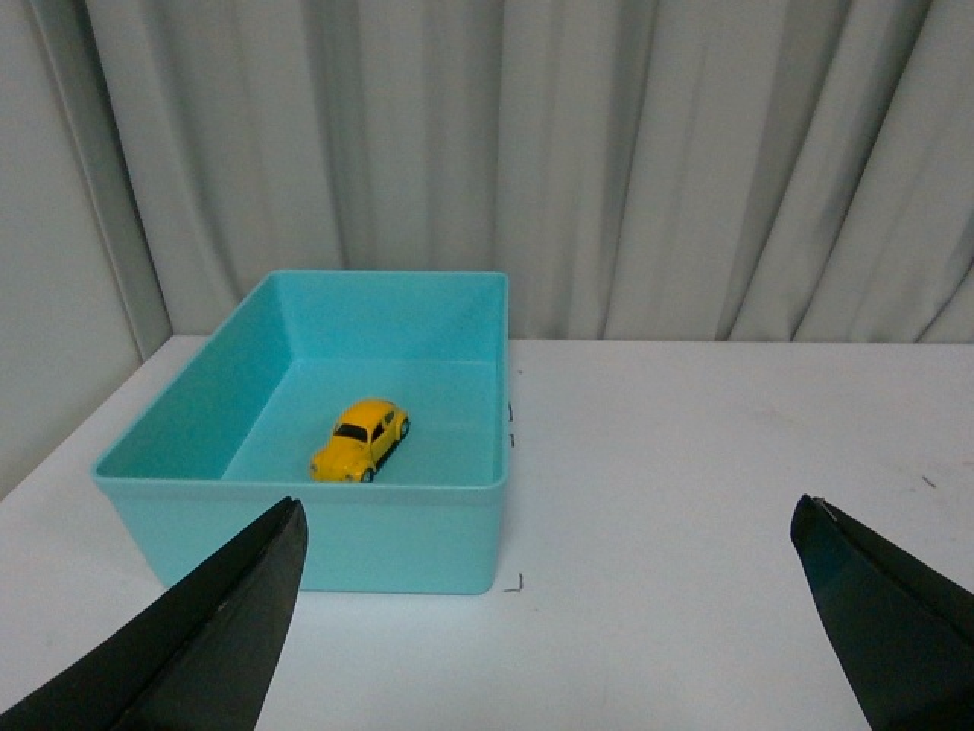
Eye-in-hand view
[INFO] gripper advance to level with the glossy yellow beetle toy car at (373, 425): 11.8 in
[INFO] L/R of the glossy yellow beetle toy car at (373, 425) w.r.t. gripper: left
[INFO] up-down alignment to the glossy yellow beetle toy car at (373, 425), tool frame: down by 7.6 in
